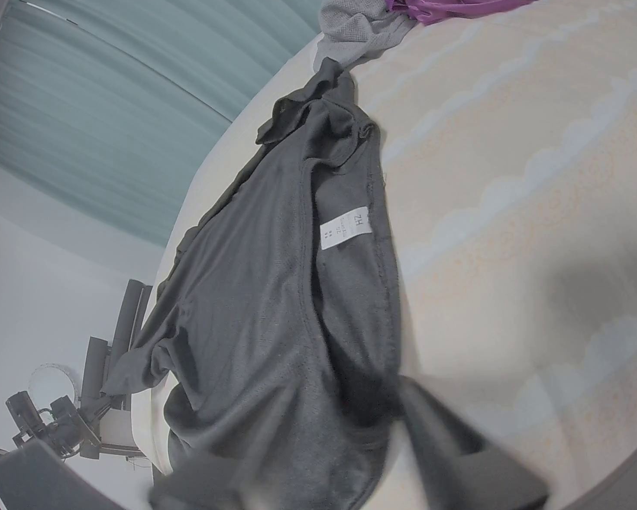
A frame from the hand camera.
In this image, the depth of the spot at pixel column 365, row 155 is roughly 15 cm.
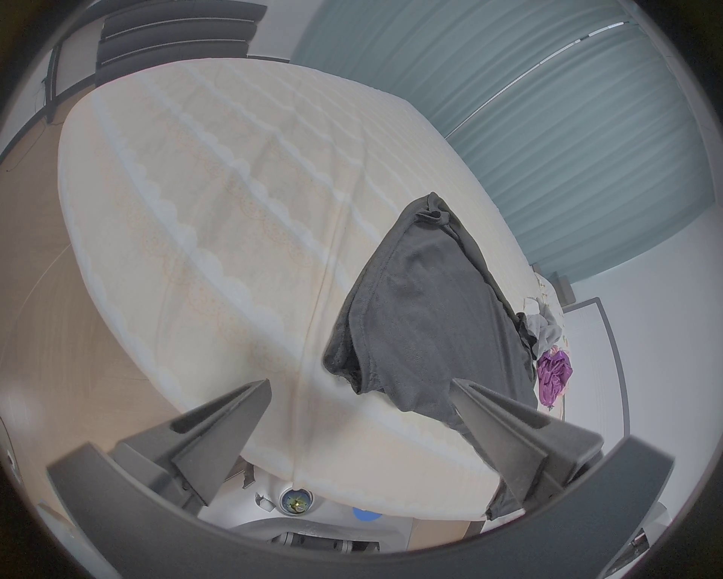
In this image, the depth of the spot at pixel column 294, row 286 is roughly 14 cm.
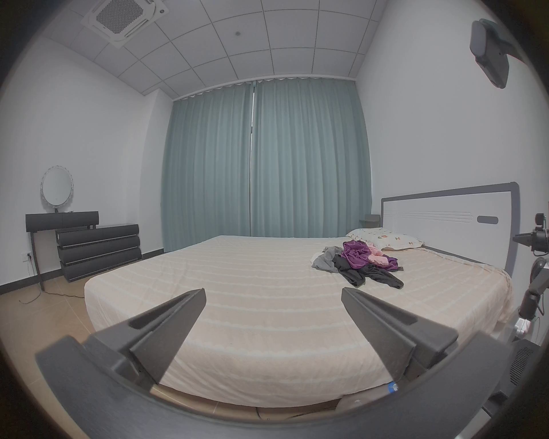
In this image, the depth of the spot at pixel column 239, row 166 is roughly 201 cm.
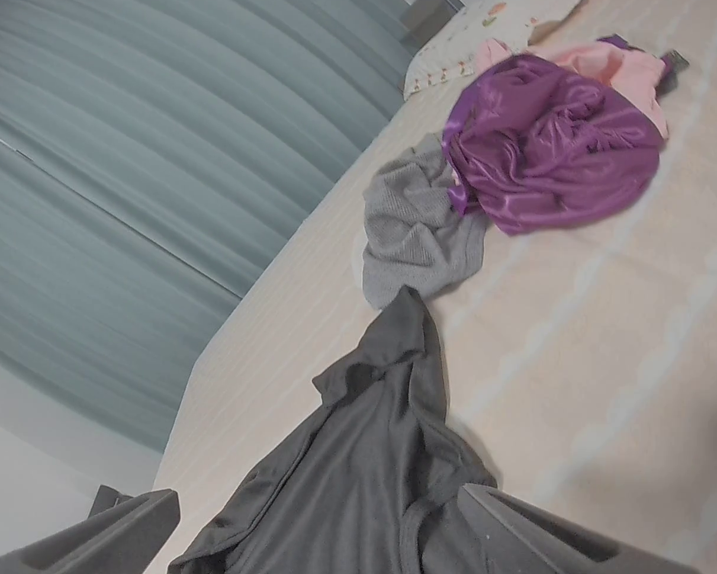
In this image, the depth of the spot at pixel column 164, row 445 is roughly 196 cm.
